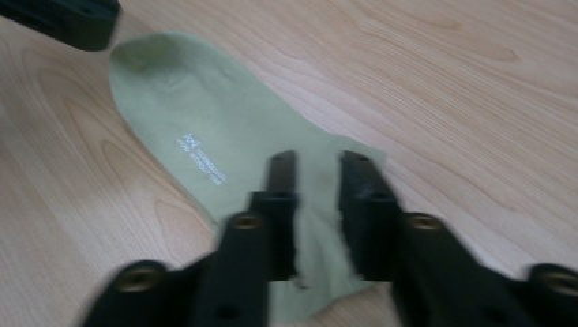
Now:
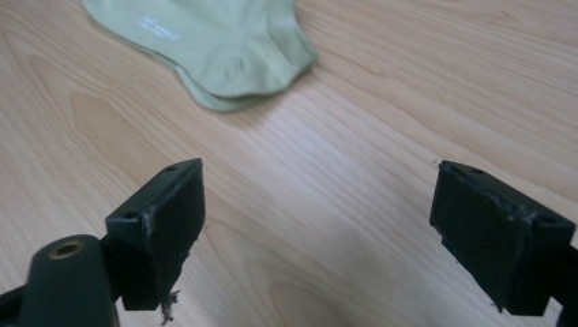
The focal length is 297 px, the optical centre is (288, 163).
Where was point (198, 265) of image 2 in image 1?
out of view
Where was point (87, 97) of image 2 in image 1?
[173, 207]
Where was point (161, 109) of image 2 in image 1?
hidden
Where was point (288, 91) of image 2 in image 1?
hidden
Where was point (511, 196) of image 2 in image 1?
on the gripper
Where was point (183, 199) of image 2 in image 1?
on the gripper
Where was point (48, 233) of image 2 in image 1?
out of view
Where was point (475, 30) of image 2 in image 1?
out of view
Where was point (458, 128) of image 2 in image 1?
out of view
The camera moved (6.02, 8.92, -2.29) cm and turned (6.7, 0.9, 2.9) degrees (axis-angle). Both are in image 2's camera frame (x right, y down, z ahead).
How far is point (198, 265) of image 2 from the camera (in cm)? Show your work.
Same point in image 1: out of view, so can't triangulate
Depth by eye ≈ 13.0 cm
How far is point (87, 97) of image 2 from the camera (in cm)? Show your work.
Same point in image 1: (173, 207)
Lens distortion: small
Without the rotation = (173, 207) rotated by (-6.7, -0.9, -2.9) degrees = (168, 250)
Parallax in y = 250 - 97 = 153 px
Pixels from centre = 250 - 163 = 87 px
Depth = (focal length · move down - pixels from centre · move ahead) / parallax = (297 · 8.92 - 87 · (-2.29)) / 153 = (2649.24 - (-199.23)) / 153 = 2848.47 / 153 = 18.6 cm
